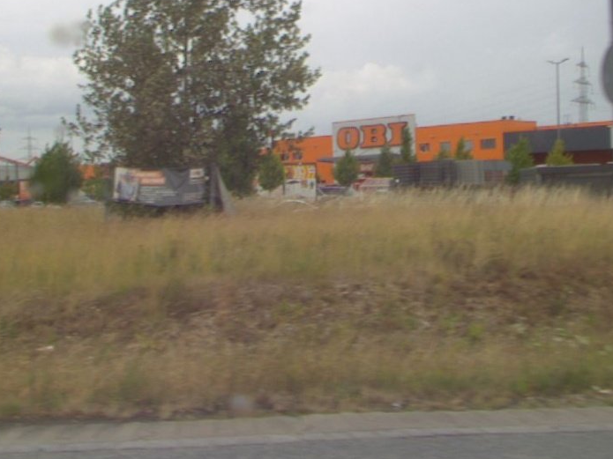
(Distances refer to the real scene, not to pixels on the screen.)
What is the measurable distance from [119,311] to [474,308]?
4.27 meters

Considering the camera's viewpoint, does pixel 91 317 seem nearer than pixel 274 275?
Yes

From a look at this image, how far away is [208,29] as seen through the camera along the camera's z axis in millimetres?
23864

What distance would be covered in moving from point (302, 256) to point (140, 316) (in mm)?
2452

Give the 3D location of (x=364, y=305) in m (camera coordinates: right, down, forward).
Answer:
(0.67, 0.86, 10.23)

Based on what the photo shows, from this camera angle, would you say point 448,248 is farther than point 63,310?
Yes

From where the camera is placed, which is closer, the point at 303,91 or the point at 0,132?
the point at 303,91

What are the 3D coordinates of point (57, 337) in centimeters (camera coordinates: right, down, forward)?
(-275, 116, 952)

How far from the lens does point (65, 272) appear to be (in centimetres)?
1140

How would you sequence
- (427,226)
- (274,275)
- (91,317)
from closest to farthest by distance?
(91,317) → (274,275) → (427,226)

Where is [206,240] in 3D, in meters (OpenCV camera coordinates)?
(-1.30, 0.13, 11.14)

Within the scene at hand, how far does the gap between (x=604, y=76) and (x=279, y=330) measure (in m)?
4.20

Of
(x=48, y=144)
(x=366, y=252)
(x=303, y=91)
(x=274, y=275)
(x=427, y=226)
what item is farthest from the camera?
(x=48, y=144)

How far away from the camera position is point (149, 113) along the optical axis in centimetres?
2181

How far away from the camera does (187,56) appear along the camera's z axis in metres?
23.6

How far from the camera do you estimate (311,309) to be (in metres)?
10.1

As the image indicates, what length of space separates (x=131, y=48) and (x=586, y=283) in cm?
1326

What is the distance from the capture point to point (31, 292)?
417 inches

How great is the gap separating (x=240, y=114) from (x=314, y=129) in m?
2.58

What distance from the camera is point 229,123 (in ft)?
76.3

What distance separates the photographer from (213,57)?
81.4 feet

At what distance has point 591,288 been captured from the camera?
1158 cm

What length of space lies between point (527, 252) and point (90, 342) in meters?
6.33
